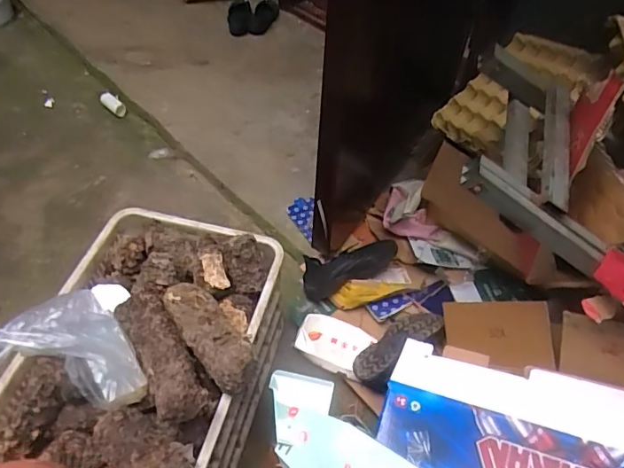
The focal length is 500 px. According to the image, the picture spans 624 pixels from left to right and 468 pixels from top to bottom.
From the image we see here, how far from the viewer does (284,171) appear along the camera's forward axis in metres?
1.600

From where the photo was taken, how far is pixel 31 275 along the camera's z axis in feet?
4.450

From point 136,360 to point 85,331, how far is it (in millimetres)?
97

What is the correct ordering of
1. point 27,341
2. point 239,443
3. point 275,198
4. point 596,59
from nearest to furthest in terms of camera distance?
point 27,341, point 596,59, point 239,443, point 275,198

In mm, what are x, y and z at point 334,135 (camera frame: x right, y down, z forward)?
(54, -237, 1207)

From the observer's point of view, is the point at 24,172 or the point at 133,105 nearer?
the point at 24,172

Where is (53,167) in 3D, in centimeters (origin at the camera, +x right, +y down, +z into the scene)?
(-86.9, -22.5, 165.5)

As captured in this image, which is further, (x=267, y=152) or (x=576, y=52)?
(x=267, y=152)

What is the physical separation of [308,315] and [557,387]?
549 mm

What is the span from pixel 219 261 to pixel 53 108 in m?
1.256

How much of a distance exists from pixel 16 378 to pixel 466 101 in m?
1.084

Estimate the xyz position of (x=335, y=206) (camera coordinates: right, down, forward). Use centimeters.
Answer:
(6.4, -7.7, 139.5)

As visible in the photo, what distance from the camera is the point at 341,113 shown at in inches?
43.90

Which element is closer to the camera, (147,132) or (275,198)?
(275,198)

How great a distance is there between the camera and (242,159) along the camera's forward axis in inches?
66.09

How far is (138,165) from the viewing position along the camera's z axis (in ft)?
5.476

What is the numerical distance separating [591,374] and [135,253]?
90.0 centimetres

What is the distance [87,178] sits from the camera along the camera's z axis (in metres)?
1.617

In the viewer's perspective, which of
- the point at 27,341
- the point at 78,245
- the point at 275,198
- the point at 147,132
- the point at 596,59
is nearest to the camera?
the point at 27,341

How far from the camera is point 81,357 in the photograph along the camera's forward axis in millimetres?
807

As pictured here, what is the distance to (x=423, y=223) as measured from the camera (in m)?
1.302

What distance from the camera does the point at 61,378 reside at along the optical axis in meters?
0.846

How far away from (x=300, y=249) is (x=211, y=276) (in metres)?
0.438
